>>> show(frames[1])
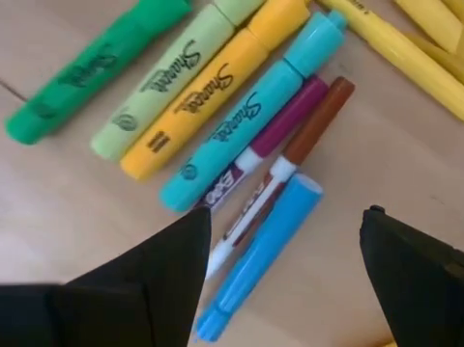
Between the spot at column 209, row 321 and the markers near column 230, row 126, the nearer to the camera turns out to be the markers near column 230, row 126.
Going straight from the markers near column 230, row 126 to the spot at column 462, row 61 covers 11 cm.
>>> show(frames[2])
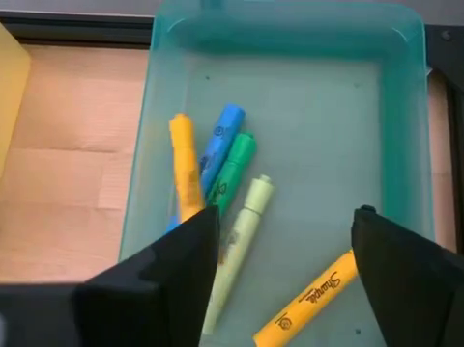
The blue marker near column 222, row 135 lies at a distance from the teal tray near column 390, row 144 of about 12 cm.
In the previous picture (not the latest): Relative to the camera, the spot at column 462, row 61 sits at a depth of 13 cm.
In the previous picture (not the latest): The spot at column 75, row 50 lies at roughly 17 cm from the camera.
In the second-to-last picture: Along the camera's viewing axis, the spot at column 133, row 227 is 20 cm out.
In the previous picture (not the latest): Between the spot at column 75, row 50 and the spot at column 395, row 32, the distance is 16 cm.
